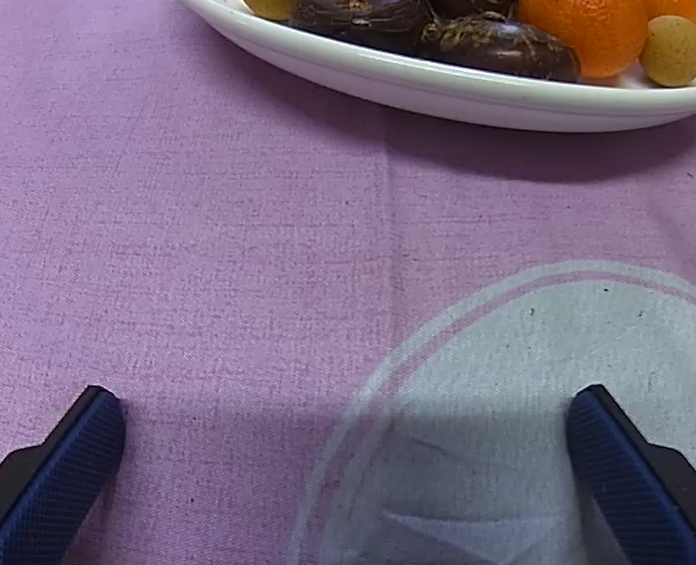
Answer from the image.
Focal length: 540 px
I'd like to know how much farther the point at (516, 183) is than the point at (415, 80) from where the camera is. Use metres. Answer: 0.029 metres
At what distance from the camera does the point at (501, 295) appear in metres? Answer: 0.129 metres
Need the farther of the point at (272, 198) and the point at (392, 427) from the camera. Answer: the point at (272, 198)
If you stretched a string from the point at (392, 427) straight to the point at (516, 183), how long would it be in metres? Answer: 0.079 metres
How far from the point at (621, 504) is the point at (272, 198) in metres? Answer: 0.112 metres
I'd like the distance from the camera to the point at (621, 504). Use metres. Answer: 0.084 metres
I'd like to know the distance between the point at (501, 295) and the point at (415, 80). Use metres. Answer: 0.056 metres
